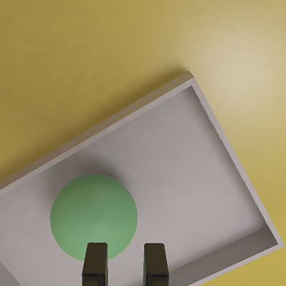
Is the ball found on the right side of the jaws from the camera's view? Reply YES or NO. NO.
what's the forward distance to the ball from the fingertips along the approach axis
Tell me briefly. About 5.6 centimeters along the axis.
